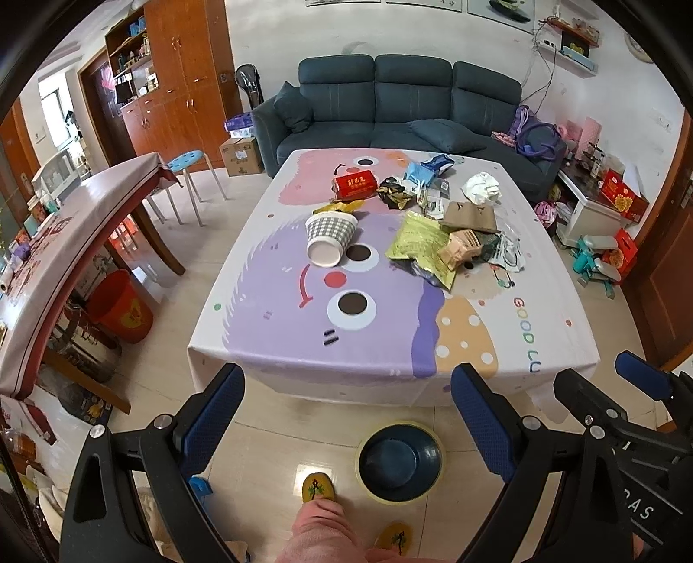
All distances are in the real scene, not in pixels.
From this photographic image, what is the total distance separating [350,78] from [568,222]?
182.9 cm

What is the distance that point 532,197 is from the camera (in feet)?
4.421

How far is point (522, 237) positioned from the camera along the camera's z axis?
44.3 cm

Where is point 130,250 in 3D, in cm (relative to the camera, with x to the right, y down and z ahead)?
(-165.8, -33.5, 154.7)

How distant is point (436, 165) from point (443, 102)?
1.524 meters

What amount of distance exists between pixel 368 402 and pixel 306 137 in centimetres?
162.5

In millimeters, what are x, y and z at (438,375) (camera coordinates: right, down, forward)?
(114, 101, 303)

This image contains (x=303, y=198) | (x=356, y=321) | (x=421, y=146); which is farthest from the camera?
(x=421, y=146)

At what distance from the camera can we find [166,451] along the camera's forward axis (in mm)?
54

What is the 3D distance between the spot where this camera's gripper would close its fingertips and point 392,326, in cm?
22.0

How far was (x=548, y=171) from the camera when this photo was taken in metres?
1.191

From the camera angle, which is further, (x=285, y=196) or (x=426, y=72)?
(x=426, y=72)

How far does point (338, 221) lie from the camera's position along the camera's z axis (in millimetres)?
408

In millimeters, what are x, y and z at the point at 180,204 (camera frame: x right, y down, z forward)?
(-1371, -740, 1829)

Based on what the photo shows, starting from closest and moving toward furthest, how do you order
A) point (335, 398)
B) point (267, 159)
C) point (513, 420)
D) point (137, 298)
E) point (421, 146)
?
point (513, 420) → point (335, 398) → point (137, 298) → point (421, 146) → point (267, 159)

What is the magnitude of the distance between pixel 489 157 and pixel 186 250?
1.958m

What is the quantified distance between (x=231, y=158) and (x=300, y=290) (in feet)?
6.800

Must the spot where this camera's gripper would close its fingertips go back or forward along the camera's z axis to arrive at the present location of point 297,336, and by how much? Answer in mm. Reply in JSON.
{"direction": "forward", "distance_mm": 209}

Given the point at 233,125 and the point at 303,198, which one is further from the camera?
the point at 233,125

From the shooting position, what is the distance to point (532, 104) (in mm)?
1363

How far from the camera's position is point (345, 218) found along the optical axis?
418 mm

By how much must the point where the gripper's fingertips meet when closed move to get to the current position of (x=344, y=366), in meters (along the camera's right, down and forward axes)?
(0.000, 0.053, 0.182)

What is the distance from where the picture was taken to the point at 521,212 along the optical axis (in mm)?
497

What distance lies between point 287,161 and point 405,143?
0.999 metres

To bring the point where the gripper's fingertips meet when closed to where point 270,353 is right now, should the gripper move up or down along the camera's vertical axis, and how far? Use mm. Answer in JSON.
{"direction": "down", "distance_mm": 41}

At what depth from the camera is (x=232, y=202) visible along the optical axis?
1.743 meters

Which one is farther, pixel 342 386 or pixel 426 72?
pixel 426 72
